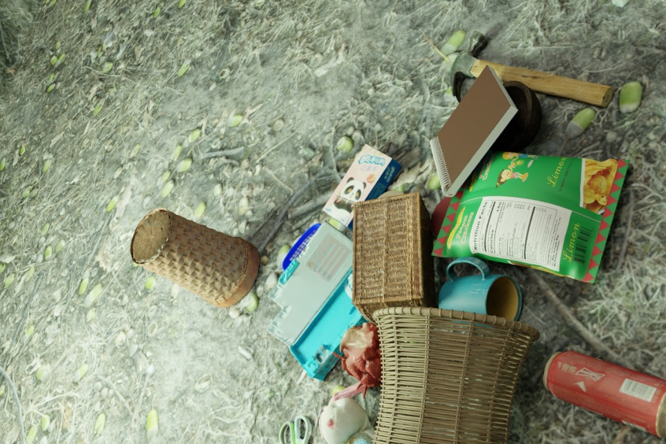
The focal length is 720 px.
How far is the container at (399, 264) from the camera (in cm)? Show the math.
Endpoints: (372, 199), (372, 320)
Physical size ≈ 19.4 cm
Size in pixels = 320 − 199 = 121 px
Distance from the camera = focal length × physical size ÷ size in pixels = 720 × 19.4 ÷ 121 = 115.4 cm
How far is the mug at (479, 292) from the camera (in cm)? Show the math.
Endpoints: (440, 288), (522, 302)
Physical size ≈ 12.3 cm
Size in pixels = √((522 − 440)² + (302 − 288)²) = 83 px
Distance from the camera = focal length × physical size ÷ size in pixels = 720 × 12.3 ÷ 83 = 106.7 cm
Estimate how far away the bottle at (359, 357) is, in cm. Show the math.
Endpoints: (366, 322), (354, 397)
Physical size ≈ 11.7 cm
Size in pixels = √((366 − 354)² + (397 − 322)²) = 76 px
Distance from the camera = focal length × physical size ÷ size in pixels = 720 × 11.7 ÷ 76 = 110.8 cm
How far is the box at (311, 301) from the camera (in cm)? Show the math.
Endpoints: (316, 223), (317, 379)
Physical size ≈ 27.4 cm
Size in pixels = √((317 − 316)² + (379 − 223)²) = 156 px
Distance from the camera = focal length × physical size ÷ size in pixels = 720 × 27.4 ÷ 156 = 126.5 cm
